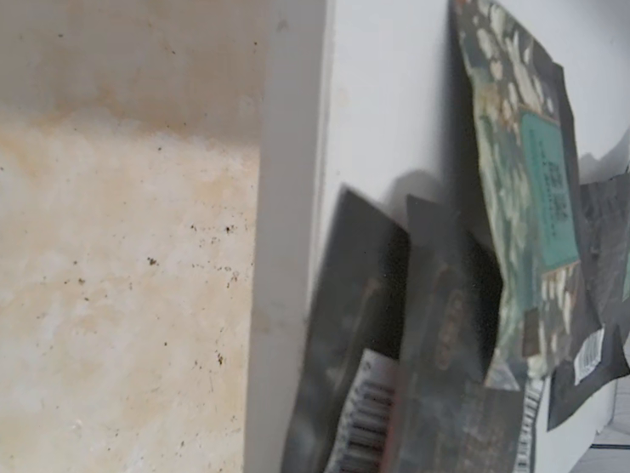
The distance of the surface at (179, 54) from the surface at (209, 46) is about 2.0cm.
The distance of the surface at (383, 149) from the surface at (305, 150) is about 1.9cm.
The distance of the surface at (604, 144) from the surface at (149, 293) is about 20.4cm.
